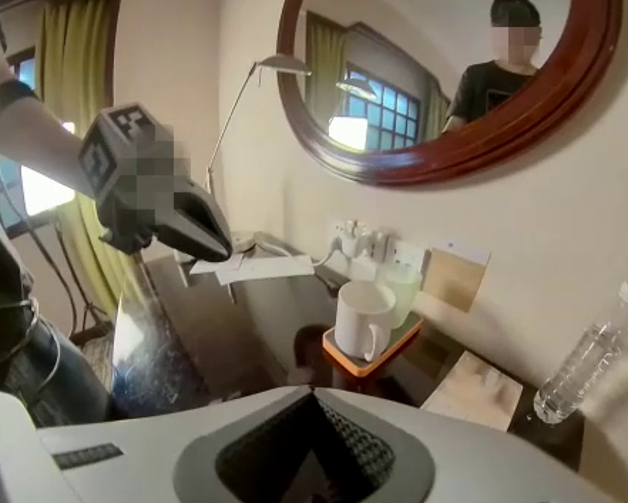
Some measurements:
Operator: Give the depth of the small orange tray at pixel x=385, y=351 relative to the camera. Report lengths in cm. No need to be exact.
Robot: 30 centimeters
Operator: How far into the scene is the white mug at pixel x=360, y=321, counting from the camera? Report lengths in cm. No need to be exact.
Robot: 27 centimeters
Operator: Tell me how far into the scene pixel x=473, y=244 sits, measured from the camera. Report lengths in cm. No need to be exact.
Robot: 31 centimeters
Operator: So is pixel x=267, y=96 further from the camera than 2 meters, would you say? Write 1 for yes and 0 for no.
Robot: 0
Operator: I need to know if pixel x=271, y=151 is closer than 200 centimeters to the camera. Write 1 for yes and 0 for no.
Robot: 1
